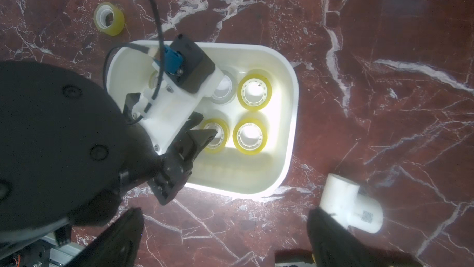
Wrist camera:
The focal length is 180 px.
<question>So is the white T-shaped pipe fitting left of the fingers, or right of them?</question>
<answer>right</answer>
<question>The tape roll @ (107, 15): does the gripper go up or down in its camera picture to point straight at it?</question>
<answer>up</answer>
<question>Compute the depth of the white T-shaped pipe fitting in camera coordinates. Use centimetres. A rough figure will do. Spell it out.</question>
<answer>twenty-one centimetres</answer>
<question>Is the tape roll @ (107, 15) sitting left or right of the fingertips?</question>
<answer>left</answer>
